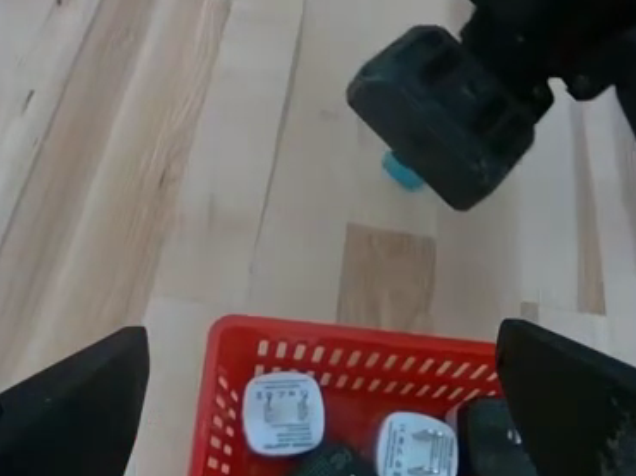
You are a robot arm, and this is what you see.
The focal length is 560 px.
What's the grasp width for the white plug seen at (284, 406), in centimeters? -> 3.0 cm
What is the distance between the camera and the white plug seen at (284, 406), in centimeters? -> 20.7 cm
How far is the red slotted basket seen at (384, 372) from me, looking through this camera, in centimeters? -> 21.9 cm
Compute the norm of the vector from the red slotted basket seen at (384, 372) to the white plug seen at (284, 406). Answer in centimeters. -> 4.2 cm
